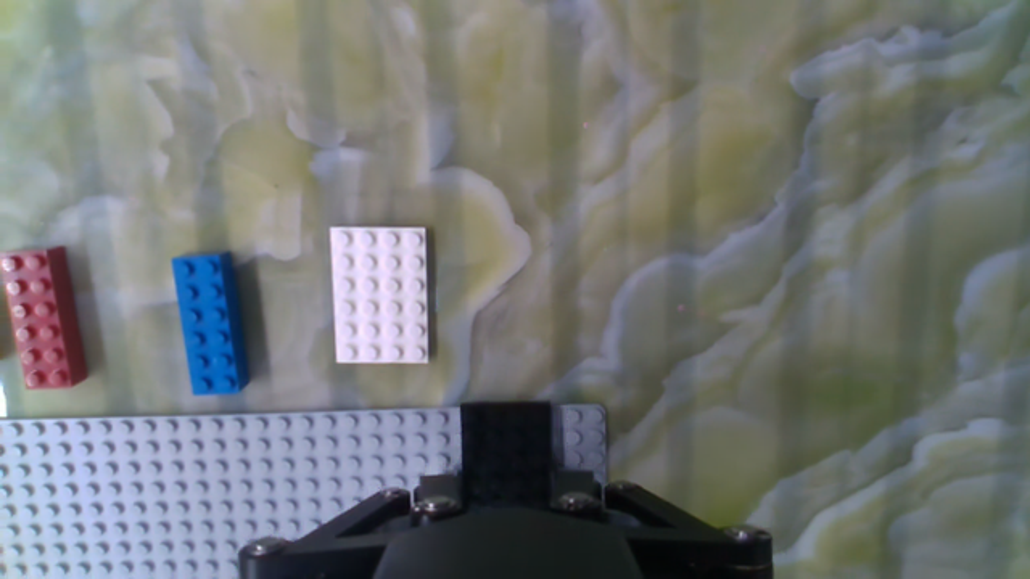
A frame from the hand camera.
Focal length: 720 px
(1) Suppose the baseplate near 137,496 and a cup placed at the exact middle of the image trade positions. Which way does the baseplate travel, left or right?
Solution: Right
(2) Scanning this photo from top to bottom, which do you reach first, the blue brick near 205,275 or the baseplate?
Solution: The blue brick
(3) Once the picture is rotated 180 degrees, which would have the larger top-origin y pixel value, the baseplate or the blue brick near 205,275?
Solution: The blue brick
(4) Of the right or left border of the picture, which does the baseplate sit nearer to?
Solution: Left
